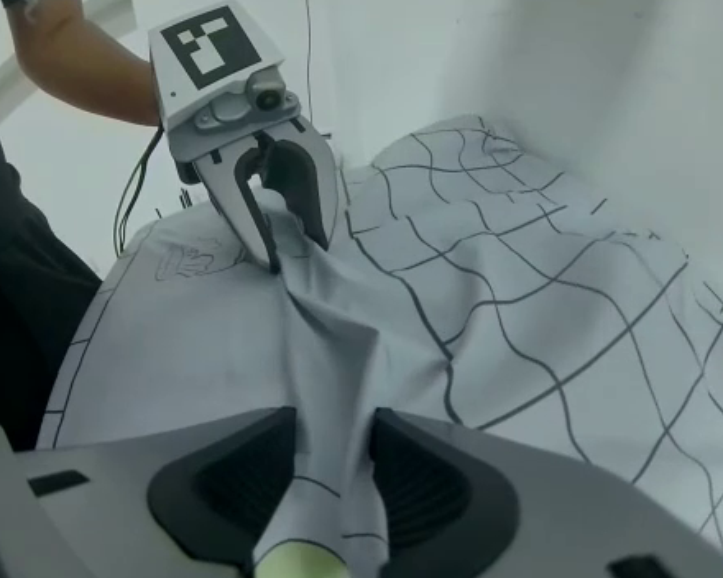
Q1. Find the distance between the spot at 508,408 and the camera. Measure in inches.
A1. 4.2 in.

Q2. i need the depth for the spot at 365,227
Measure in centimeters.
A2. Approximately 22.9 cm.

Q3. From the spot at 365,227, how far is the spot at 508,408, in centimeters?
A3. Close to 18.2 cm.

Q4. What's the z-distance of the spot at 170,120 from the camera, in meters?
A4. About 0.120 m from the camera.

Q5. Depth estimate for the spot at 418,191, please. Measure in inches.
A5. It's roughly 10.6 in from the lens.

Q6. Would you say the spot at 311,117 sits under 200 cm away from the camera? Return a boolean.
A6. true

